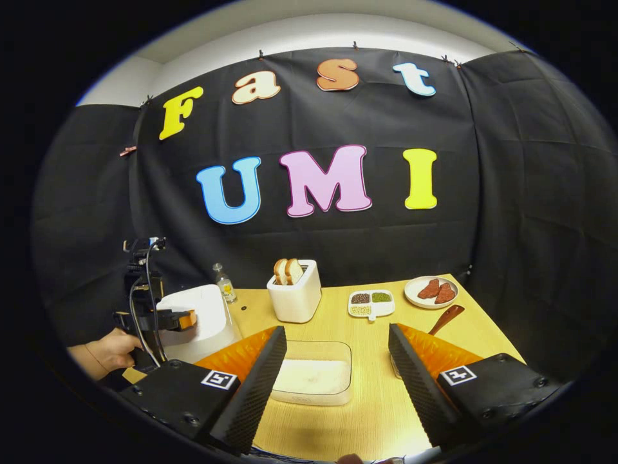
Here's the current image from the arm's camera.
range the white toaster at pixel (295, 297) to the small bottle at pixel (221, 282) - 34.8 cm
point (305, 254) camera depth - 91.3 cm
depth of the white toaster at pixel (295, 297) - 59.6 cm
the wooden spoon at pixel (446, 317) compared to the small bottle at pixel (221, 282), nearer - The wooden spoon
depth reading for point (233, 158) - 81.8 cm
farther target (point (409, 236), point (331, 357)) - Point (409, 236)
